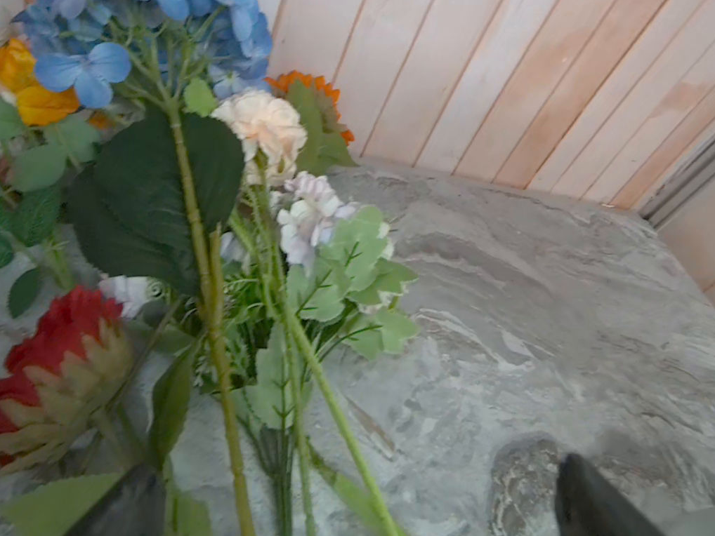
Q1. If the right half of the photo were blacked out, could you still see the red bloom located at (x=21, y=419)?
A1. Yes.

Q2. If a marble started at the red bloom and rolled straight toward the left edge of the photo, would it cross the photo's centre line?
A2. No.

